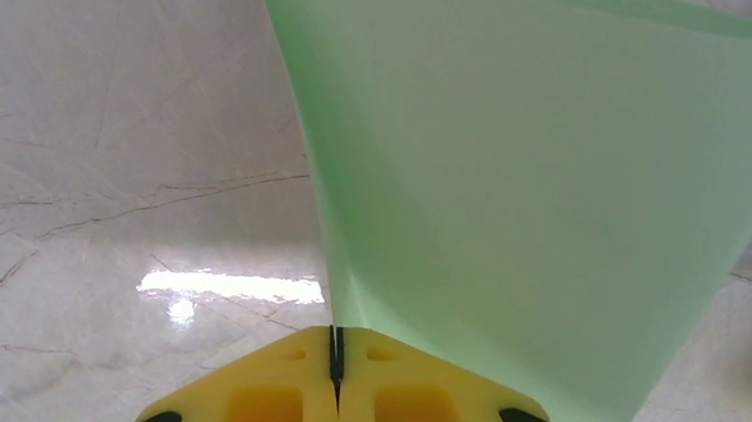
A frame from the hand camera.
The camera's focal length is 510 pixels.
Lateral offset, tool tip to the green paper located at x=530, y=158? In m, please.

It comes to 0.044 metres to the right.

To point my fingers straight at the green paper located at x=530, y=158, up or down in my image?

Go up to aim at the green paper located at x=530, y=158.

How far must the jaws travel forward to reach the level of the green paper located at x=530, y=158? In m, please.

About 0.035 metres, forward only.

